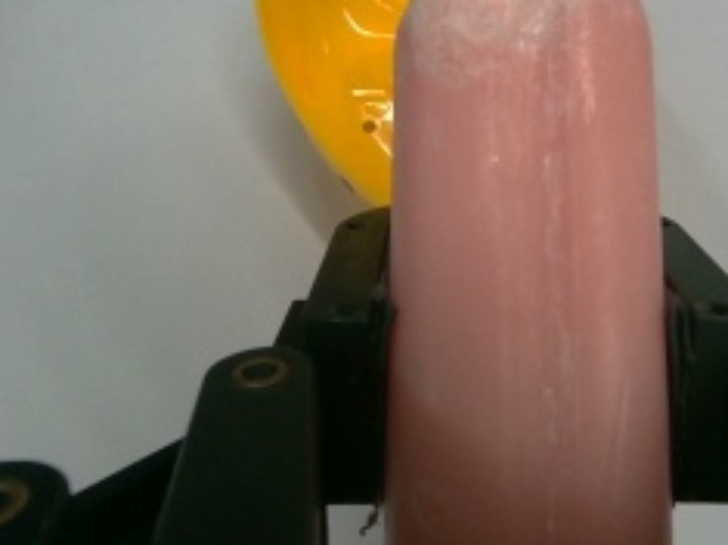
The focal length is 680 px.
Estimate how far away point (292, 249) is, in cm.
22.0
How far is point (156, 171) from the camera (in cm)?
23.1
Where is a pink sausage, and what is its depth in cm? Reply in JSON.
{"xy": [531, 419], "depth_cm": 7.0}
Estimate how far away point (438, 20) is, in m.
0.077
